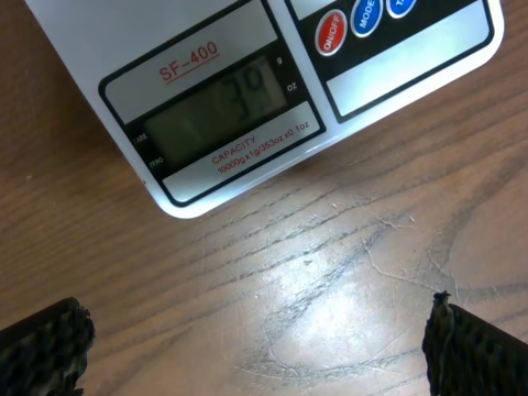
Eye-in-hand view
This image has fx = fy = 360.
> For a two-finger grasp, how wide is the display?
~2.1 cm
> how far away is the display from the camera in this shot
~13.6 cm
> From end to end, how long is the display?
~5.2 cm
